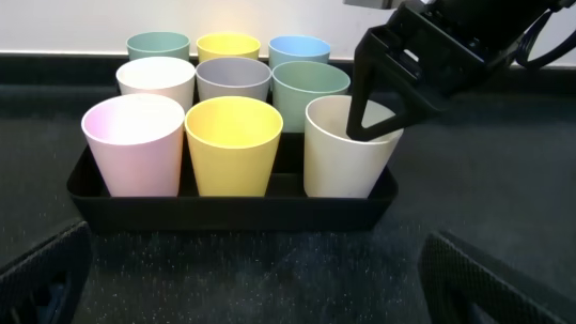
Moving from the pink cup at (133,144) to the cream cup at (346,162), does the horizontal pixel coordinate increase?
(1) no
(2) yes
(2) yes
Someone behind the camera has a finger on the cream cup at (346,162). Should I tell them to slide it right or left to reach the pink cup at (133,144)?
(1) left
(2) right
(1) left
